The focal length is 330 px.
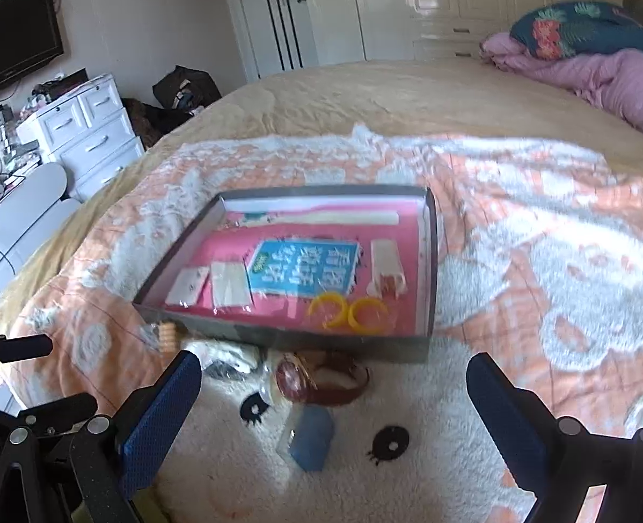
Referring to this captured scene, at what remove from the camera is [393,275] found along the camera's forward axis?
0.896 feet

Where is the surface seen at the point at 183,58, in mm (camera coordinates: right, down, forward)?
(-1163, -1684, 2184)

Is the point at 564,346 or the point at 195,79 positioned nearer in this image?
the point at 564,346

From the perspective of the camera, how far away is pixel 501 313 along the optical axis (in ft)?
0.863

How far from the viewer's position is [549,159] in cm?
46.6

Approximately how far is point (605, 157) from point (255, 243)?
0.700 metres

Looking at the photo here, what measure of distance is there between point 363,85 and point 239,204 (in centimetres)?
82.8

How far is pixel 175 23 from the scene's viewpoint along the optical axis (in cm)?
198.5

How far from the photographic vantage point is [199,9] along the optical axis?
2.200m

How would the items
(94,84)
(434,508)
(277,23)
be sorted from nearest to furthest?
1. (434,508)
2. (94,84)
3. (277,23)

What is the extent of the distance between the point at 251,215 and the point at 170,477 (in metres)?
0.360

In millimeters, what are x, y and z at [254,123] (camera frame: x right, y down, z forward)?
(-191, -389, 860)

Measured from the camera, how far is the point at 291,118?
0.822m

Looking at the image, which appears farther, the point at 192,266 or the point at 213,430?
the point at 192,266

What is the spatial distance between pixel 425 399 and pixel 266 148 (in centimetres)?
59.3

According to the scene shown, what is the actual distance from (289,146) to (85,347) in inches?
20.76

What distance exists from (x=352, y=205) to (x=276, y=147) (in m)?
0.314

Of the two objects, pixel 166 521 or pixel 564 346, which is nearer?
pixel 166 521

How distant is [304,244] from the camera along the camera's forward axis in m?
0.390

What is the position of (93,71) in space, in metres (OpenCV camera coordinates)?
(-1.423, -1.171, 1.417)

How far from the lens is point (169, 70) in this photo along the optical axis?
2.074m

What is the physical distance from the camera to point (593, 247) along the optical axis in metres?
0.296

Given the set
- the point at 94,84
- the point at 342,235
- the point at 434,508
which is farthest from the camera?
the point at 94,84
